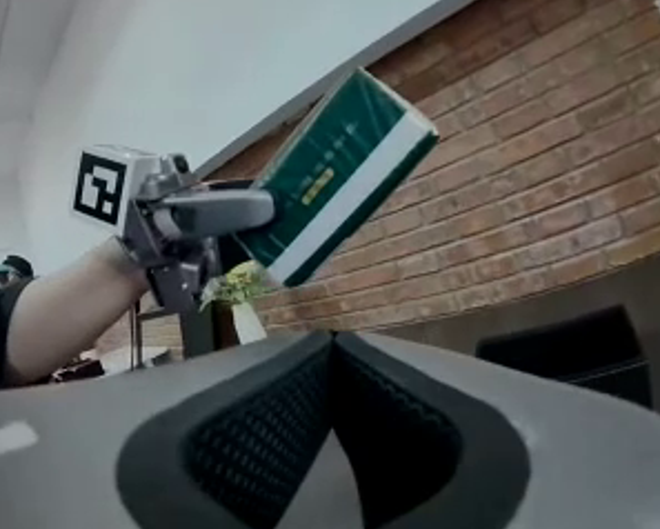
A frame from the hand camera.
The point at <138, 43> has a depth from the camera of 110.5 cm.
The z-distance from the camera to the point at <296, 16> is 68.4 cm.
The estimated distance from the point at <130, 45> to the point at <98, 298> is 144.8 cm.
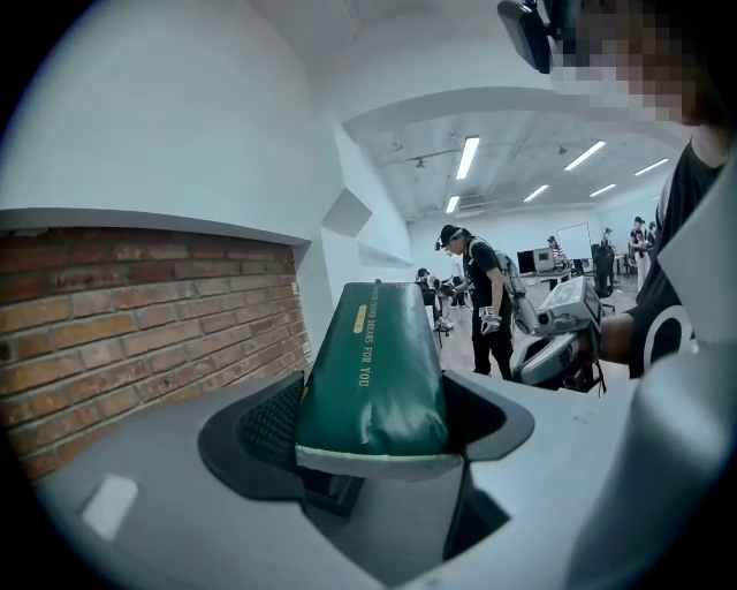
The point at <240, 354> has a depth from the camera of 49.9 cm.
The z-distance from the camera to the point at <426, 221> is 449.0 cm.
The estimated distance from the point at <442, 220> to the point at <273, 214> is 477.1 cm.
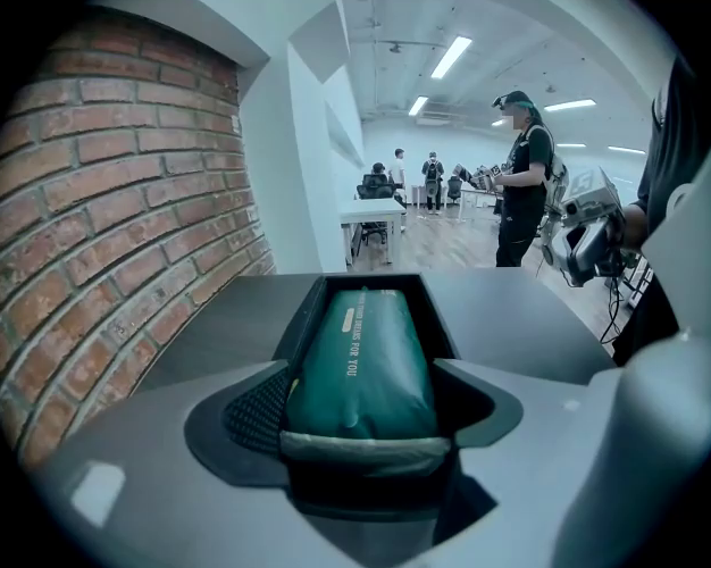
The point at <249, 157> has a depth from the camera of 42.6 cm.
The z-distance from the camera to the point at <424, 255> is 215.8 cm.
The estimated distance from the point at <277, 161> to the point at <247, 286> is 38.9 cm.
